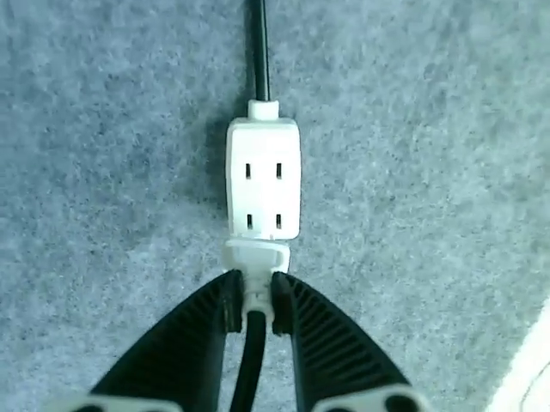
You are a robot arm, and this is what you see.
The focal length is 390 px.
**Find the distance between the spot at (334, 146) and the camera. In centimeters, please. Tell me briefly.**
Approximately 16.6 cm.

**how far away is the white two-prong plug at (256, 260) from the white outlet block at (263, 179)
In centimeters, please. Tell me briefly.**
Around 3.1 cm.

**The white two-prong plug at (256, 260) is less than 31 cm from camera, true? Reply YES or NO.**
YES

